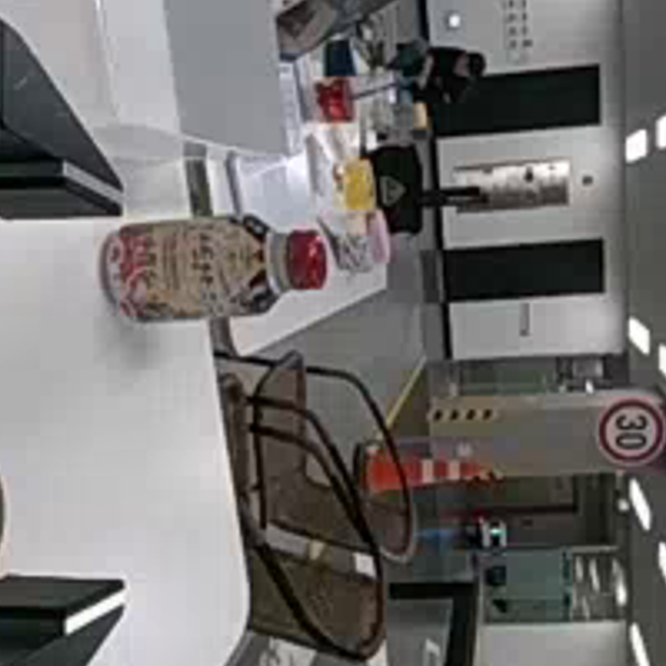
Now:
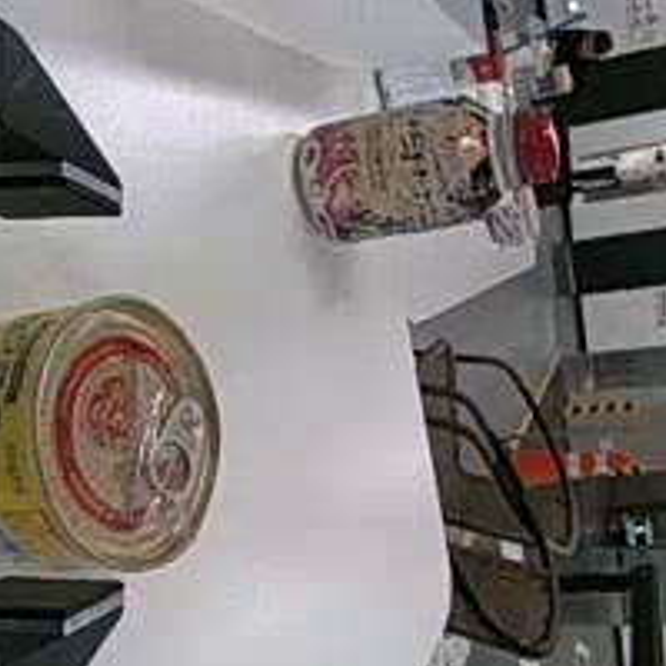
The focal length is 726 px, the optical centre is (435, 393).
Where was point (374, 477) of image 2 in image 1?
[170, 518]
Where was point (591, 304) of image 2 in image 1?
[458, 312]
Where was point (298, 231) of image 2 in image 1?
[102, 312]
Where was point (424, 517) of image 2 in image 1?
[223, 547]
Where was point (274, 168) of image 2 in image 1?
[83, 259]
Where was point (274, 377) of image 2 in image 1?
[70, 446]
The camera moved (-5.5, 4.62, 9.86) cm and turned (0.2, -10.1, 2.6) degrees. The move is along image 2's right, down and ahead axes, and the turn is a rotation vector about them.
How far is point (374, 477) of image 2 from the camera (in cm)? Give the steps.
Same point in image 1: (170, 518)
Lens distortion: small
With the camera's turn undone = (170, 518) rotated by (-0.2, 10.1, -2.6) degrees = (313, 523)
Parallax in x = 313 − 374 = -61 px
Pixels from centre = 313 − 435 = -122 px
Depth = (focal length × move right − pixels from centre × move ahead) / parallax = (726 × (-5.5) − (-122) × 9.86) / (-61) = (-3993 − (-1202.92)) / (-61) = -2790.08 / (-61) = 45.7 cm
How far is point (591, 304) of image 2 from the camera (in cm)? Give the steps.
Same point in image 1: (458, 312)
Lens distortion: small
With the camera's turn undone = (458, 312) rotated by (-0.2, 10.1, -2.6) degrees = (584, 309)
Parallax in x = 584 − 591 = -7 px, too small to triangulate
Estimated depth ≈ 850.7 cm
